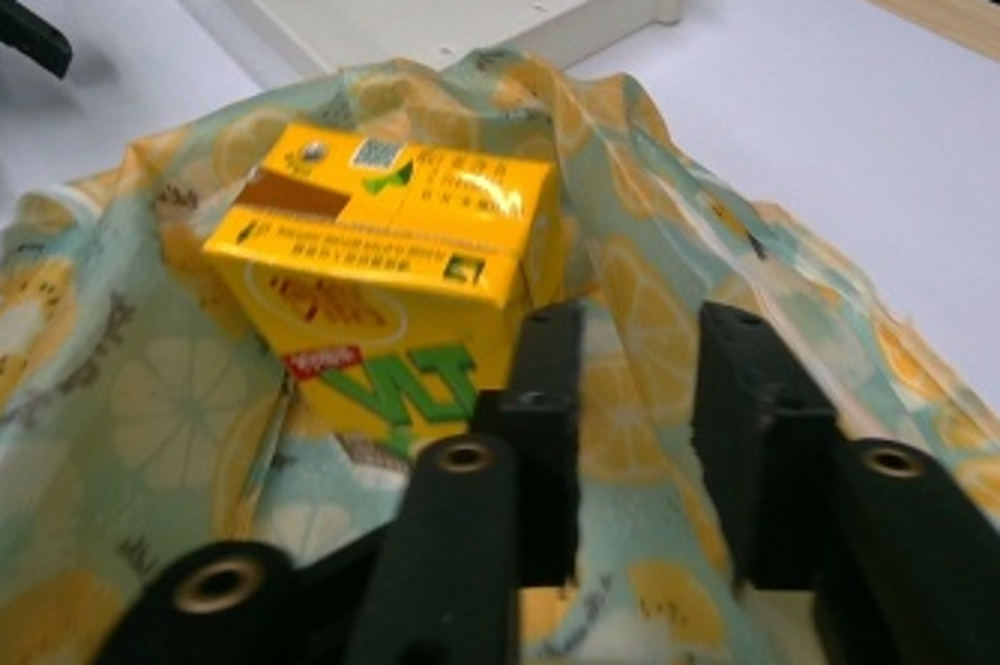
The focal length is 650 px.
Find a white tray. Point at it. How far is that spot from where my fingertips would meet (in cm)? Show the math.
Where the fingertips would meet: at (624, 355), depth ≈ 11.2 cm
White tray: at (342, 4), depth ≈ 37.7 cm
Ahead = object depth - fingertip depth = 37.7 - 11.2 = 26.5 cm
Right of the fingertips ≈ -14.3 cm
Down from the fingertips ≈ -18.5 cm
Total distance = √(ahead² + right² + down²) = √(26.5² + (-14.3)² + (-18.5)²) = 35.3 cm
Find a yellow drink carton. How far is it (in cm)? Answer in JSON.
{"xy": [381, 247], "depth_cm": 14.2}
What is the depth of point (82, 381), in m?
0.145
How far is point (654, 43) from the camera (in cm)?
35.3
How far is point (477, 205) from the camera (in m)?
0.150
